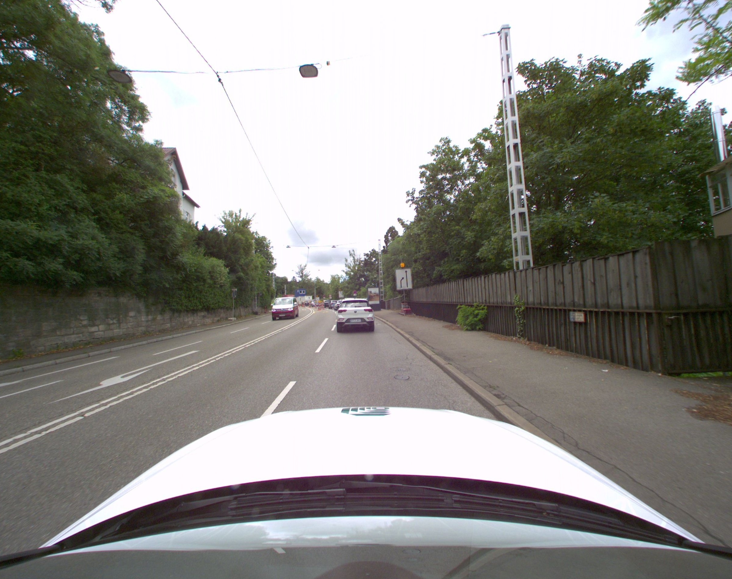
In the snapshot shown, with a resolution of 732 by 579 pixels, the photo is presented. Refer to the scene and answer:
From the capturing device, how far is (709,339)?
4589 millimetres

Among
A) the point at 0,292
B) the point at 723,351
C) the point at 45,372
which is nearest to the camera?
the point at 723,351

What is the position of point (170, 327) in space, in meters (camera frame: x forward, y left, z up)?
(17.82, 12.02, -2.32)

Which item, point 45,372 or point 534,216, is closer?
point 45,372

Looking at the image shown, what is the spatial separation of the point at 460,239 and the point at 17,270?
1873 centimetres

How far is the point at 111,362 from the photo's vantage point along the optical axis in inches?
330

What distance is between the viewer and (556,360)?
5.53m

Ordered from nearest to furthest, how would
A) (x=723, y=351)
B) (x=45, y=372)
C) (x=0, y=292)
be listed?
(x=723, y=351) → (x=45, y=372) → (x=0, y=292)

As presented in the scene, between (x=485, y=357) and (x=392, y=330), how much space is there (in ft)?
25.1

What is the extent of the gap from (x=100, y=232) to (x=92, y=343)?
465 cm

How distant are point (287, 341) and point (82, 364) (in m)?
5.85

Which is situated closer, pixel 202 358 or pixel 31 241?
pixel 202 358

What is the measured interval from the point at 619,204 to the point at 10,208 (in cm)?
1840

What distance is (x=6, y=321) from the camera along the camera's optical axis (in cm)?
937

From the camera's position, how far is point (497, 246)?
11.4 meters

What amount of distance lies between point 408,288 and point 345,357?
15.5 metres

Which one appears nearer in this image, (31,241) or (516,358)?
(516,358)

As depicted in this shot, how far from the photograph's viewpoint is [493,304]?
32.0 feet

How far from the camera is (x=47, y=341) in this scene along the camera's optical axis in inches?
415

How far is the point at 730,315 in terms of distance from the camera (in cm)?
456

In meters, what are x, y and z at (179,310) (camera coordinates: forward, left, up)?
(19.10, 12.25, -1.38)

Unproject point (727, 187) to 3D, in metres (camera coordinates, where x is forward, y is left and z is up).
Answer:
(9.36, -11.17, 3.09)

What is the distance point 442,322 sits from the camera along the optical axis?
14.5 meters
